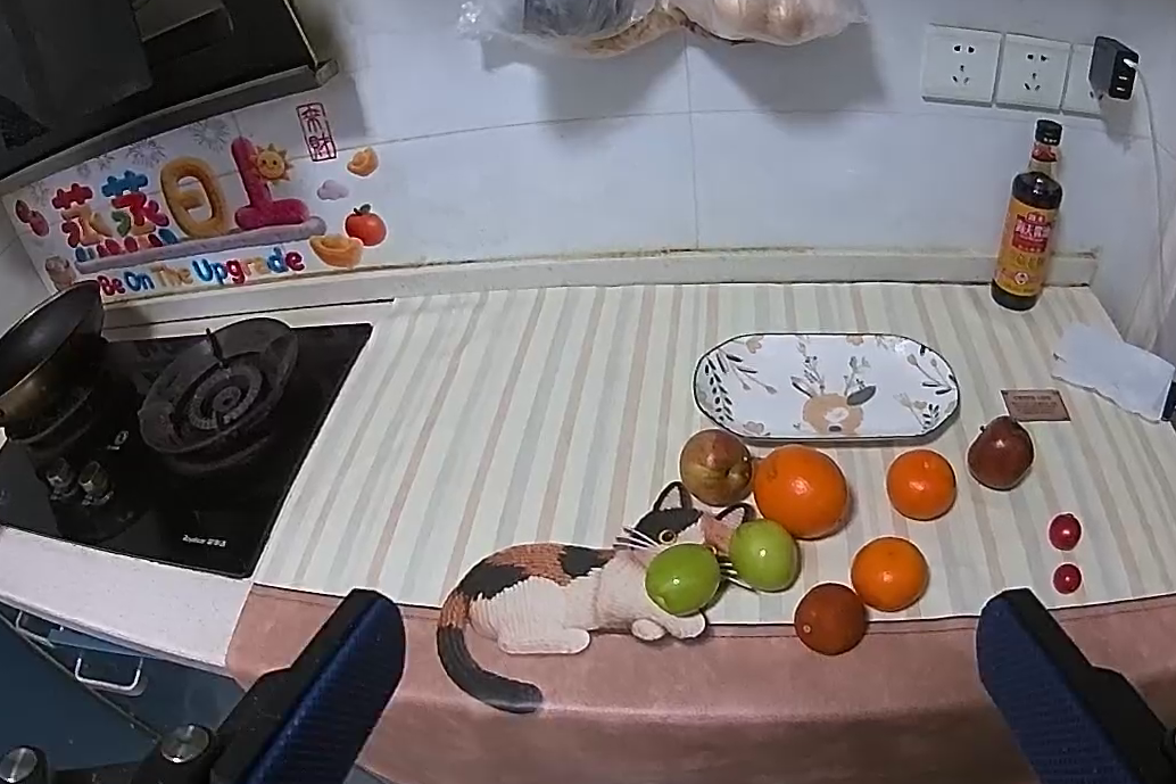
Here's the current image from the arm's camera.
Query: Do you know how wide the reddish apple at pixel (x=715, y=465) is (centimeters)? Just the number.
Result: 7
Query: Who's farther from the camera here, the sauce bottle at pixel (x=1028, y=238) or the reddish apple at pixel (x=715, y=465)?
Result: sauce bottle
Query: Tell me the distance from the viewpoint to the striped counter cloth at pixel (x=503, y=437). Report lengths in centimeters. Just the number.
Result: 72
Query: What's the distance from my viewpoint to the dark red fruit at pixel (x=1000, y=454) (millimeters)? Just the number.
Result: 600
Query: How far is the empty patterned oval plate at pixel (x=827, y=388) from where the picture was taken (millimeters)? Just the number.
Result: 734
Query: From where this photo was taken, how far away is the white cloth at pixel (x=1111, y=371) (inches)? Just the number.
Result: 28
